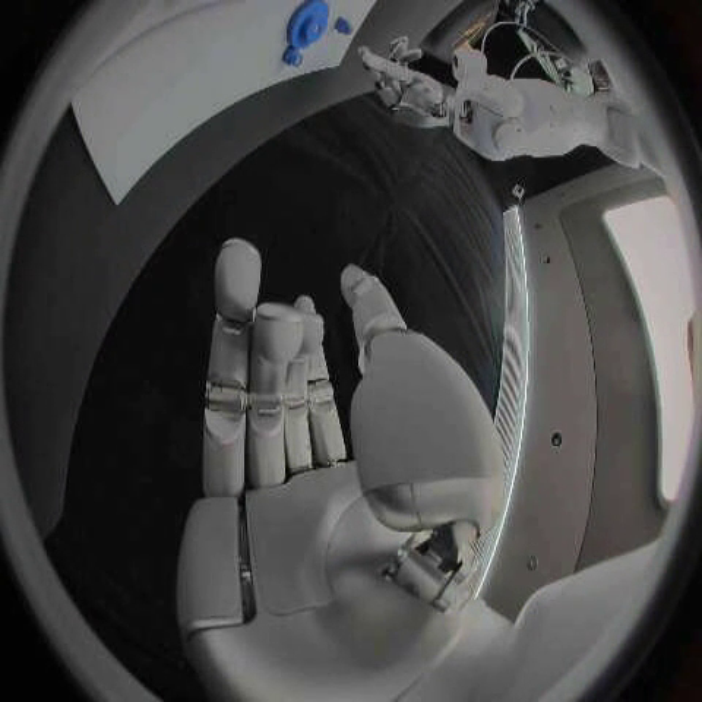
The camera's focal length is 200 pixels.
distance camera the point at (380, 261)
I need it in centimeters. 80.8 cm.
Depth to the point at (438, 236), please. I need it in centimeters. 107.7 cm.
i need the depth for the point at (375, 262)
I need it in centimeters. 78.9 cm.
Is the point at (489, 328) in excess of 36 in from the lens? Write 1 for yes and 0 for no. 1
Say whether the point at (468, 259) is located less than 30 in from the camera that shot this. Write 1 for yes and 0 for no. 0
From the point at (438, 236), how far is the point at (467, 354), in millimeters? 670 mm.
